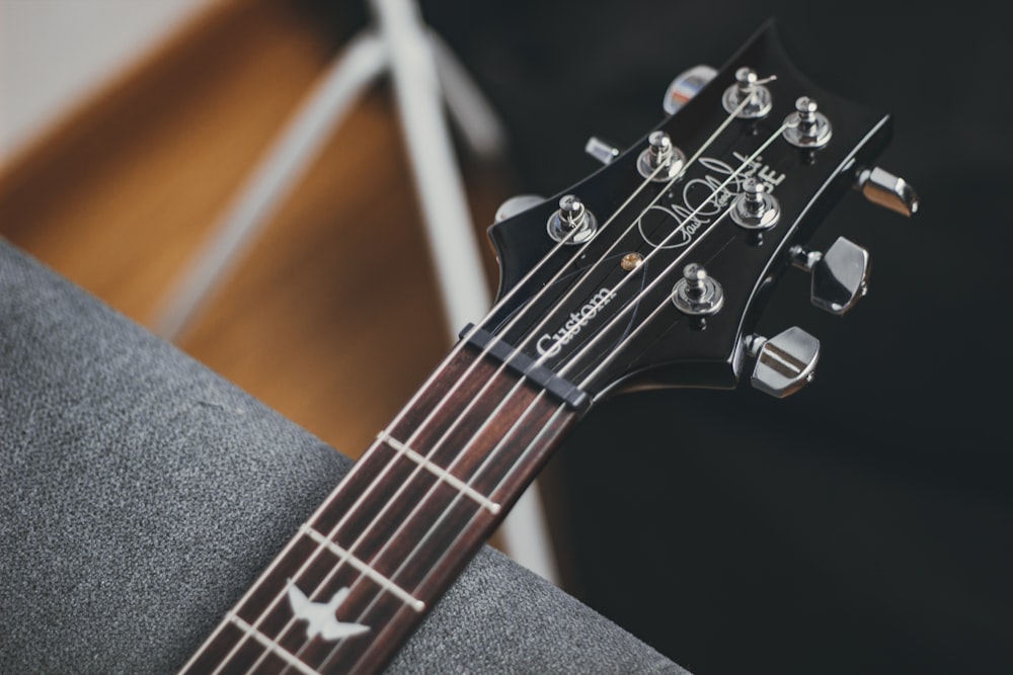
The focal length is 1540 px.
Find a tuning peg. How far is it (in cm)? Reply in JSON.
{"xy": [835, 274], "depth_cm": 48.5}
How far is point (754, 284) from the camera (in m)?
0.480
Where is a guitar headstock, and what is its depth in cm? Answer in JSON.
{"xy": [693, 237], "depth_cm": 49.1}
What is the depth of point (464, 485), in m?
0.453
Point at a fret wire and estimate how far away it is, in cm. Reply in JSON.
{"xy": [362, 570], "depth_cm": 44.5}
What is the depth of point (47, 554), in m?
0.475
